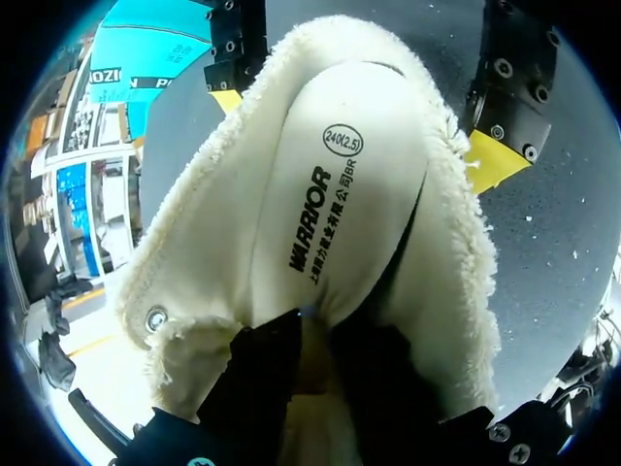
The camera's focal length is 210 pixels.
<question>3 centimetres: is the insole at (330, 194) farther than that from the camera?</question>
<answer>Yes.</answer>
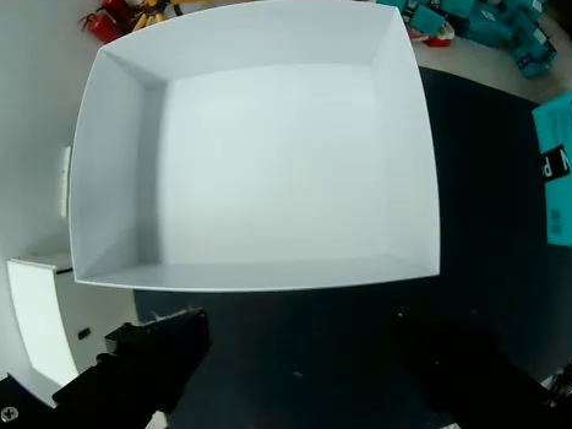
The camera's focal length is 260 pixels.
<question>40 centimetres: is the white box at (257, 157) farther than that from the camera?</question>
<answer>No.</answer>
